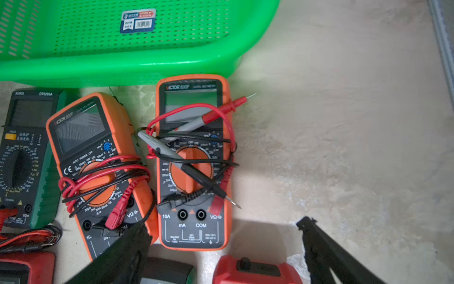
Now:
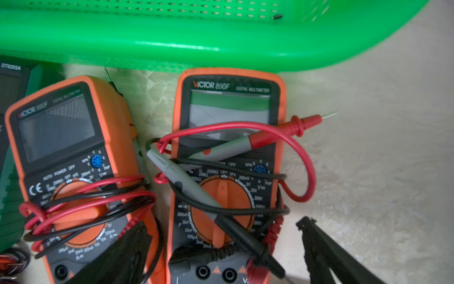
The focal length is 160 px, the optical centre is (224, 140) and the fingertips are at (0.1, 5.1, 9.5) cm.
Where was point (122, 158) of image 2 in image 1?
[123, 144]
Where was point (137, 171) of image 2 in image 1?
[135, 153]
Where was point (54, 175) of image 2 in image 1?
[79, 159]
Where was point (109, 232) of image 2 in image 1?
[117, 193]
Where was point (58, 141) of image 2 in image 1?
[81, 137]
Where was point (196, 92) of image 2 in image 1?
[169, 93]
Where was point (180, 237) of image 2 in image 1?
[165, 191]
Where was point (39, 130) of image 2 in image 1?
[68, 131]
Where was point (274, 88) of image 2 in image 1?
[218, 84]
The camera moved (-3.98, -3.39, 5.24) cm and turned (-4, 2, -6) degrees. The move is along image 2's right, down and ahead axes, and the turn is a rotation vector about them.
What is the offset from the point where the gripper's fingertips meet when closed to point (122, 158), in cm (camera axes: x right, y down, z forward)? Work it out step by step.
Same point in image 1: (123, 144)
Lens distortion: small
Corrected for the turn = (123, 144) rotated by (4, -2, 6) degrees = (115, 122)
Disparity in y = 122 − 158 = -36 px
Pixels from centre = 122 − 140 = -18 px
Depth = (focal length × move down − pixels from centre × move ahead) ÷ disparity = (160 × (-3.39) − (-18) × 5.24) ÷ (-36) = (-542.4 − (-94.32)) ÷ (-36) = -448.08 ÷ (-36) = 12.4 cm
Right of the camera = (x − centre x) × depth ÷ focal length = (122 − 224) × 12.4 ÷ 160 = -7.9 cm
Down from the camera = (y − centre y) × depth ÷ focal length = (158 − 140) × 12.4 ÷ 160 = 1.4 cm
Offset = (right, down, depth) − fingertips = (-7.9, 1.4, 12.4) − (0.1, 5.1, 9.5) = (-8.0, -3.7, 2.9) cm
Between the fingers? no
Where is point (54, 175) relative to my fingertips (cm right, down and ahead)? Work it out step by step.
Same point in image 1: (79, 159)
Lens distortion: small
Corrected for the turn = (79, 159) rotated by (4, -2, 6) degrees = (68, 132)
Disparity in y = 132 − 175 = -43 px
Pixels from centre = 132 − 140 = -8 px
Depth = (focal length × move down − pixels from centre × move ahead) ÷ disparity = (160 × (-3.39) − (-8) × 5.24) ÷ (-43) = (-542.4 − (-41.92)) ÷ (-43) = -500.48 ÷ (-43) = 11.6 cm
Right of the camera ≈ -12.4 cm
Down from the camera ≈ 2.3 cm
Offset = (right, down, depth) − fingertips = (-12.4, 2.3, 11.6) − (0.1, 5.1, 9.5) = (-12.5, -2.8, 2.1) cm
Between the fingers? no
